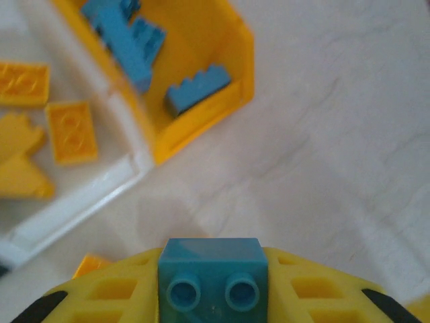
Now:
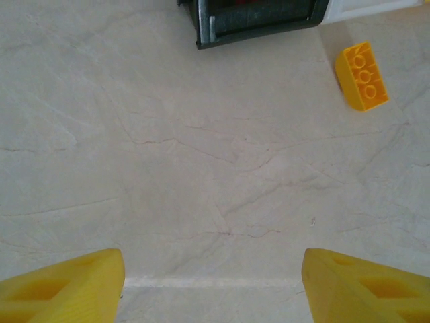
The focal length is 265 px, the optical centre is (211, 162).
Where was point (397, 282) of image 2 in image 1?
on the gripper
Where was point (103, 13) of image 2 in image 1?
out of view
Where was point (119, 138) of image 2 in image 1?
out of view
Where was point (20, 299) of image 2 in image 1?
on the gripper
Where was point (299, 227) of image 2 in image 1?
out of view
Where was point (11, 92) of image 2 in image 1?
out of view
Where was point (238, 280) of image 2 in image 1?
out of view
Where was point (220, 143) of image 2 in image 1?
out of view
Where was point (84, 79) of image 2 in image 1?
out of view
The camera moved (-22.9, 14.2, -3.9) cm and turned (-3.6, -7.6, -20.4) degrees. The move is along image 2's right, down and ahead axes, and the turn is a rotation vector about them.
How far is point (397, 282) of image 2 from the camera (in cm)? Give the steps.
Same point in image 1: it moves with the camera, so can't triangulate
Depth by eye ≈ 6.8 cm
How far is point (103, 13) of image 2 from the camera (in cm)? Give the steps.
Same point in image 1: out of view, so can't triangulate
Depth by eye ≈ 22.9 cm
